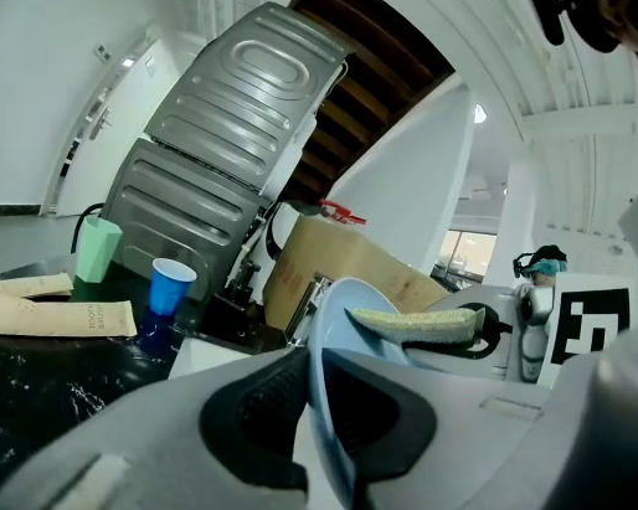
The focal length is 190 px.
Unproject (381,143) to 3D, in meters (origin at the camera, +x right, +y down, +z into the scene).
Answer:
(0.621, -1.089, 1.640)

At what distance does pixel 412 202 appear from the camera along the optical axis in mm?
1099

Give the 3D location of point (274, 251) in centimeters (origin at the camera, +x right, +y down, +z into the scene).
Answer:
(-31.0, -2.7, 129.3)

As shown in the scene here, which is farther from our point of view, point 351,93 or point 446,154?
point 351,93

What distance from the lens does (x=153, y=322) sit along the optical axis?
21.0cm

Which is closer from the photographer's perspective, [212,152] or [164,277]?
[164,277]

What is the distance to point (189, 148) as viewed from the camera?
46.6 centimetres

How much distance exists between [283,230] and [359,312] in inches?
47.56

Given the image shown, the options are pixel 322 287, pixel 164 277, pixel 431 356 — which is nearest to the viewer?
pixel 431 356

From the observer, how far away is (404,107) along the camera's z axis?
1.290 metres

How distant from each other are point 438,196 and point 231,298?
1123mm

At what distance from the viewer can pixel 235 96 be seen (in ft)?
1.568

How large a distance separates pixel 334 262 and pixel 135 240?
63.4 centimetres

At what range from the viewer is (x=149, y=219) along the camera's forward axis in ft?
1.512

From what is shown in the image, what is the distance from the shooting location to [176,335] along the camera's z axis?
0.716ft

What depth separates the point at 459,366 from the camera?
0.413 ft

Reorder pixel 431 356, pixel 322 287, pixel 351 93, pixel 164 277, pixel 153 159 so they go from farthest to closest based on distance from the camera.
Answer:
1. pixel 351 93
2. pixel 153 159
3. pixel 322 287
4. pixel 164 277
5. pixel 431 356

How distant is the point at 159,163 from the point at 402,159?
1.560 m

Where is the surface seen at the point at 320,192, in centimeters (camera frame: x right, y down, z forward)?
(2.7, -77.4, 226.9)

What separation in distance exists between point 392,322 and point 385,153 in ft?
6.134

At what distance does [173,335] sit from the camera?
21.3cm

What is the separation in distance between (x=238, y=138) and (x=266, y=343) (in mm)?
603

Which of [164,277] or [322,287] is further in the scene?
[322,287]
